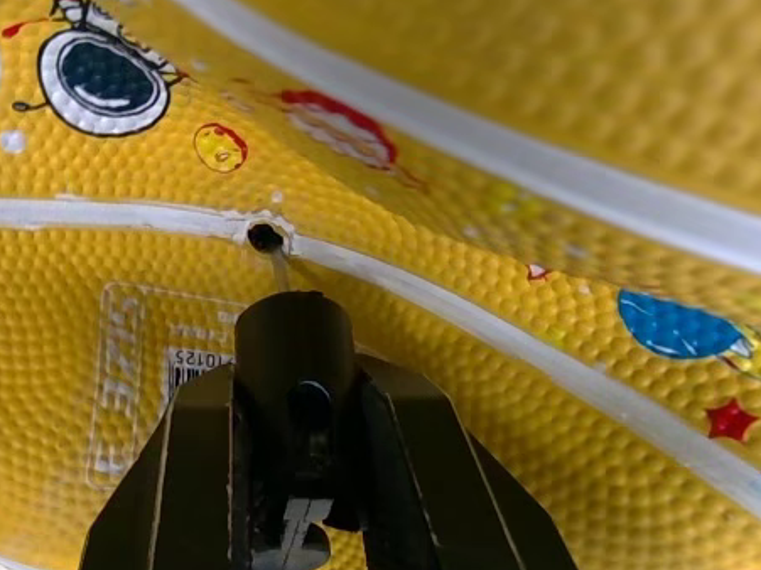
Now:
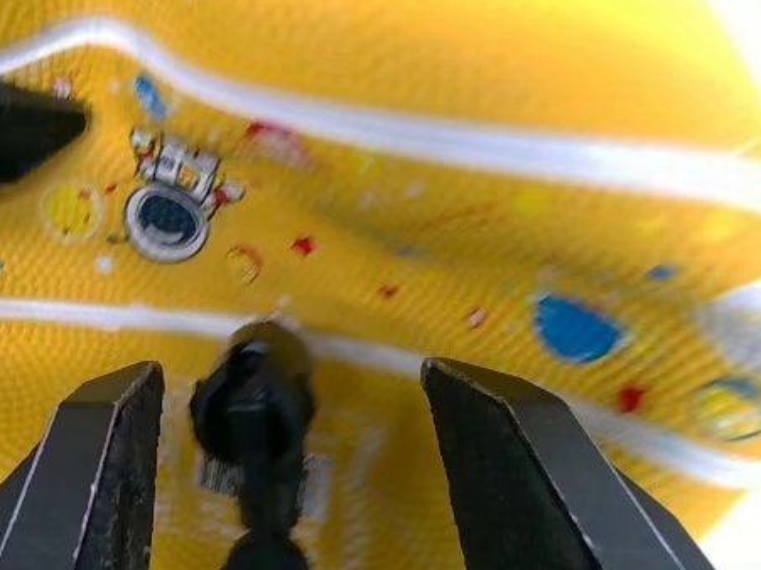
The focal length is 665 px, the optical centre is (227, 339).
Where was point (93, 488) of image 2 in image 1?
on the gripper
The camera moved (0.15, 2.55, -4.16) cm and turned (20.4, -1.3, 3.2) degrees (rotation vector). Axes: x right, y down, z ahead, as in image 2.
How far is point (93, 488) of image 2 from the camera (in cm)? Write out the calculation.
Same point in image 1: it moves with the camera, so can't triangulate
Depth ≈ 6.7 cm
